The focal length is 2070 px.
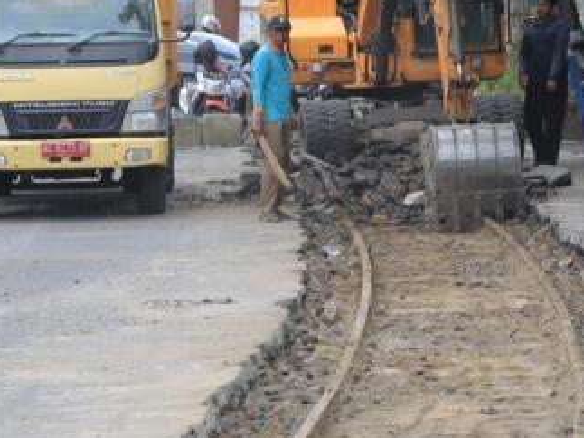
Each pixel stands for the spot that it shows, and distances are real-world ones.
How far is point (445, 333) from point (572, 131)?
16815 mm

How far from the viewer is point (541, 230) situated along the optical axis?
1846 centimetres

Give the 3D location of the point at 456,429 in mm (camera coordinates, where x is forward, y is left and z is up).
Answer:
(10118, -802, -1026)

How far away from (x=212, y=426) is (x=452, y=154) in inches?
361

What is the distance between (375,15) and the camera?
79.8 feet

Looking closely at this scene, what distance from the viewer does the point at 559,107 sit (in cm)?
2282

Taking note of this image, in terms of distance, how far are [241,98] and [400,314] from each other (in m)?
20.2

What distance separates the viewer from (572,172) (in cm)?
2317

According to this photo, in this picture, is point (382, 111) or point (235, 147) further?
point (235, 147)

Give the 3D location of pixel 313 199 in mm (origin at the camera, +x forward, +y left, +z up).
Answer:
(21471, -225, 197)

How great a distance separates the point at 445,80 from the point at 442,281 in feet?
15.6

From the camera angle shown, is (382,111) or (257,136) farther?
(382,111)

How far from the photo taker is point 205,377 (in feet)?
36.3

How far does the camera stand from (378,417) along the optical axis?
10.5 metres

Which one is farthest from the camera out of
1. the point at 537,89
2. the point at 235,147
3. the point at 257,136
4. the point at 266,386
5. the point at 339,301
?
the point at 235,147

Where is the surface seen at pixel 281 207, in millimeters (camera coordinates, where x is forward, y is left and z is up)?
(20454, 107, 116)

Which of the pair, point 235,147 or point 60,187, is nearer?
point 60,187

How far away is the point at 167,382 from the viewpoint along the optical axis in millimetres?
10949

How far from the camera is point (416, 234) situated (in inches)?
746

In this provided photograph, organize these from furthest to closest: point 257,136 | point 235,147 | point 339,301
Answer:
point 235,147, point 257,136, point 339,301

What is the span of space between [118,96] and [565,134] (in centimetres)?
1138

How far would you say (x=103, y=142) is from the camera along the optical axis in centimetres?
1948

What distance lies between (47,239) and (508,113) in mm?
7557
